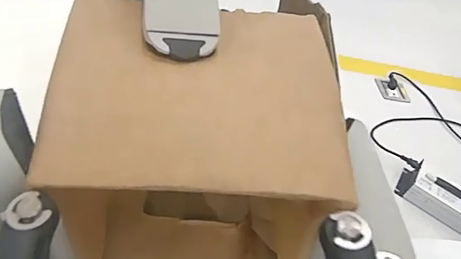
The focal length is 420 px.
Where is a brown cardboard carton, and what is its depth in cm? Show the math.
Pixel: (194, 183)
Edges: (39, 131), (349, 161)
Apparent size = √((349 - 39)² + (161 - 131)²) = 311 px
Actual size ≈ 7.4 cm
Depth = focal length × actual size / apparent size = 420 × 7.4 / 311 = 10.0 cm
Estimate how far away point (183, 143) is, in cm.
9.8
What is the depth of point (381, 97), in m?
1.645
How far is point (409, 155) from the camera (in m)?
1.440
